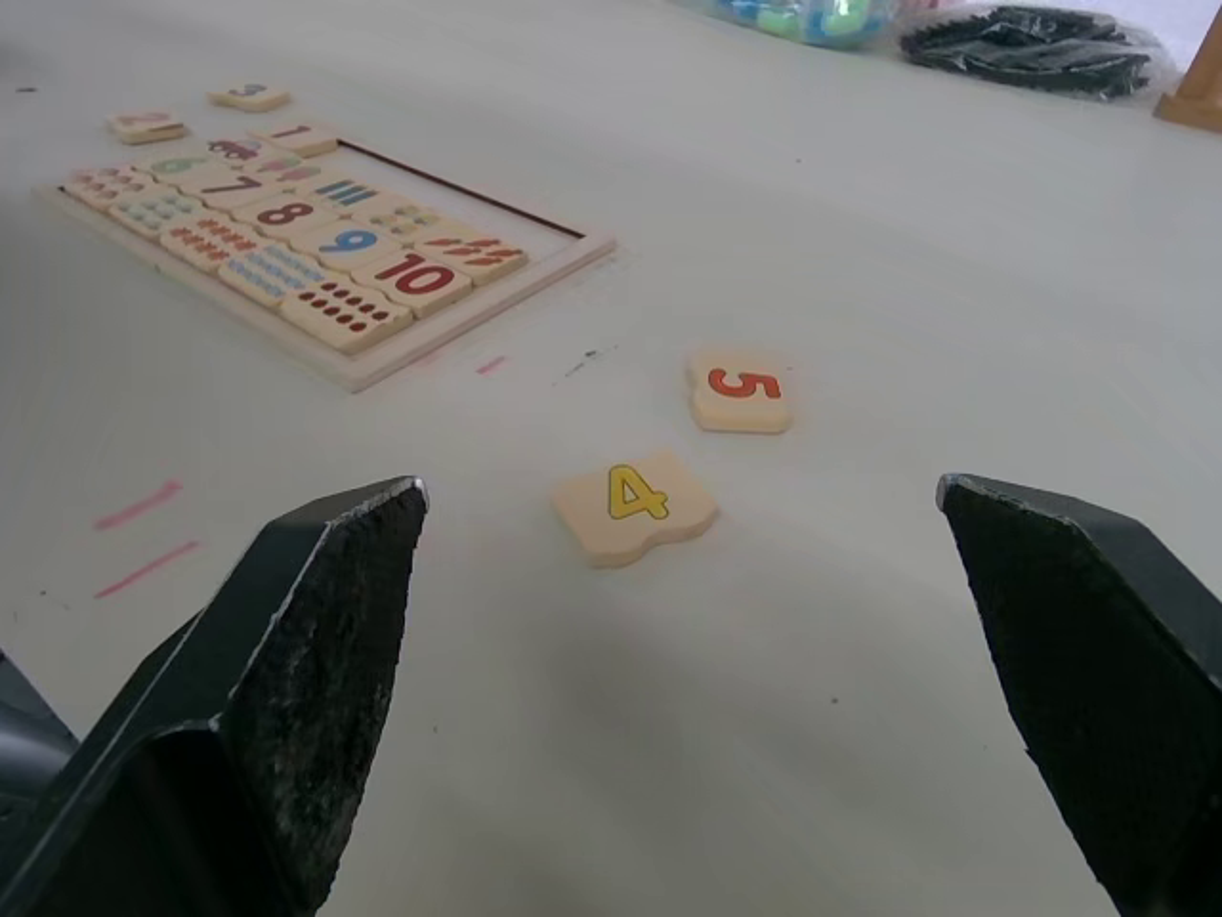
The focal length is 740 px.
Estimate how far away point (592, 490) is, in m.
0.188
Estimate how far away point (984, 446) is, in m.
0.211
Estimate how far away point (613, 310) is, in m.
0.255
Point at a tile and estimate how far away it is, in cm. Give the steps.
Pixel: (625, 511)
Edges: (572, 530), (701, 487)
Span in pixels = √((701 - 572)² + (530 - 487)²) = 136 px
Actual span ≈ 3.6 cm
Depth = focal length × actual span / span in pixels = 740 × 3.6 / 136 = 19.6 cm
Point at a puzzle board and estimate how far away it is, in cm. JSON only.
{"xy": [545, 249], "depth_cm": 28.4}
